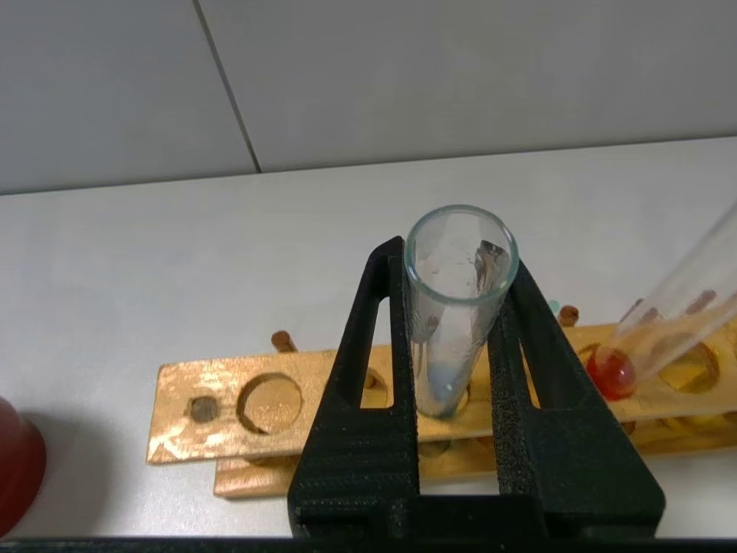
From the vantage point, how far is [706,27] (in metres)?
0.28

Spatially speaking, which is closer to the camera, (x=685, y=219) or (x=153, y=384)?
(x=153, y=384)

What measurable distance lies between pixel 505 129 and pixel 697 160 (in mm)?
134

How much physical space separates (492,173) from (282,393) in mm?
228

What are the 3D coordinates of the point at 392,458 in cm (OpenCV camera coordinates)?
(0.4, 2.7, 7.4)

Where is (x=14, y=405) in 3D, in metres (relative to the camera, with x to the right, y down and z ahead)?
(-0.194, 0.071, 0.283)

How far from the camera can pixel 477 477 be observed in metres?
0.23

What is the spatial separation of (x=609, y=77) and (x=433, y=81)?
11.7 cm

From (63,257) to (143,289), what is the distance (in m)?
0.07

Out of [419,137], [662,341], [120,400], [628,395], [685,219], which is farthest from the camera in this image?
[419,137]

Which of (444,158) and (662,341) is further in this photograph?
(444,158)

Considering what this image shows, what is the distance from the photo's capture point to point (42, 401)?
0.28 metres

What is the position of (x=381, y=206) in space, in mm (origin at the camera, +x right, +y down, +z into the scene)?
(10, -47, 333)

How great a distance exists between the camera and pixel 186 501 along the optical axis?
0.24 metres

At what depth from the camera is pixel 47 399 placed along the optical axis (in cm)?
28.2

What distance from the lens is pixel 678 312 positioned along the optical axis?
0.421 ft

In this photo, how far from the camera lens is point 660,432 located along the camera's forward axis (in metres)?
0.22

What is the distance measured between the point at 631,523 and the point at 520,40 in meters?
0.29

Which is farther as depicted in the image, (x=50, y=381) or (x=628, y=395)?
(x=50, y=381)

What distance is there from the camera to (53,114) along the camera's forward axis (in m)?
0.33

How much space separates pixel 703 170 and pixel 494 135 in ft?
0.47

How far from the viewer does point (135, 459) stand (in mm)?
259

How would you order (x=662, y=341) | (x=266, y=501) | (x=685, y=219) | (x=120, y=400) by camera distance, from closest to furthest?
(x=662, y=341), (x=266, y=501), (x=120, y=400), (x=685, y=219)
